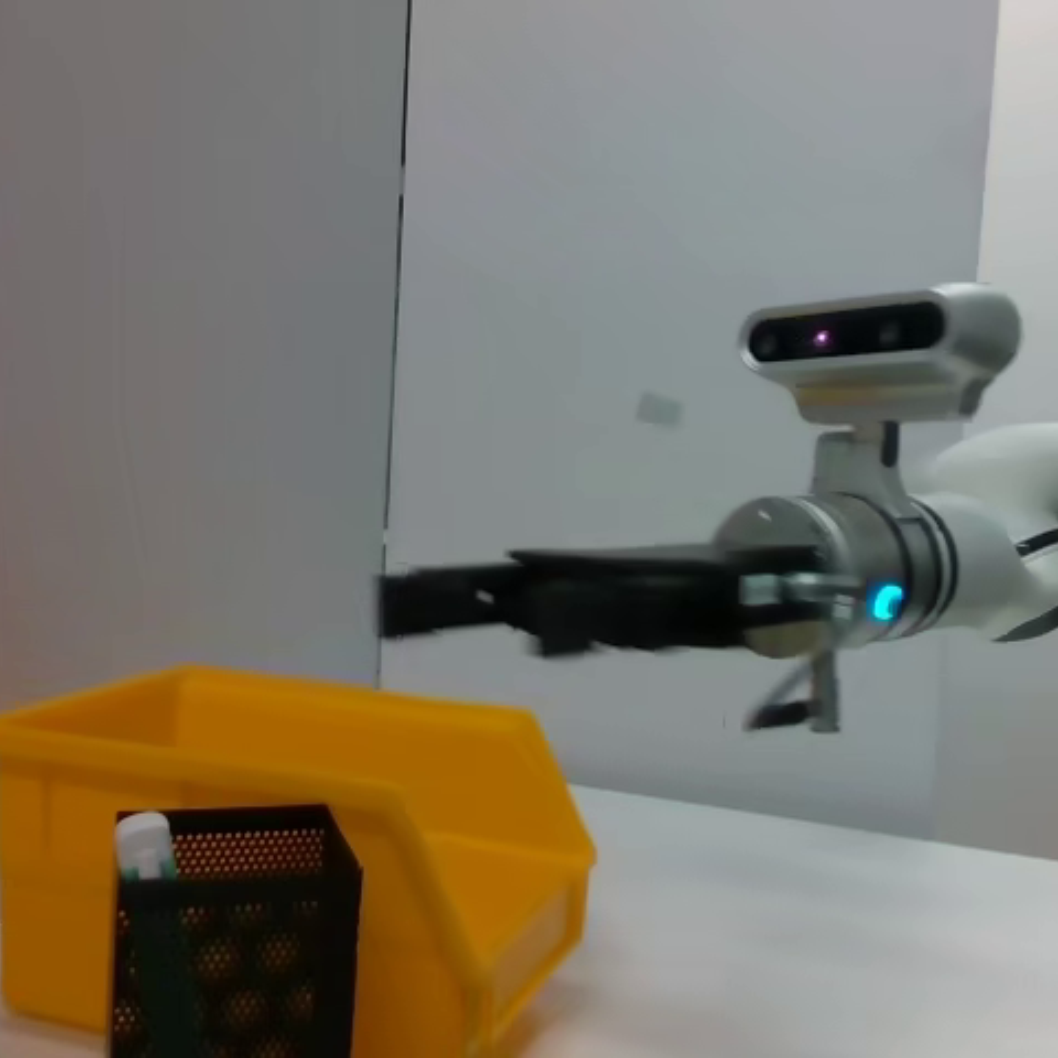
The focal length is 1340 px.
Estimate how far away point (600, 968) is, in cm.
62.6
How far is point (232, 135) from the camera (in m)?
0.774
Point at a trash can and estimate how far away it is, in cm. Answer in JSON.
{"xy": [428, 772], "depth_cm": 60.8}
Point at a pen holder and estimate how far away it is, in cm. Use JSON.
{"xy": [234, 940], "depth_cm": 40.4}
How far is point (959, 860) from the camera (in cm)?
81.2
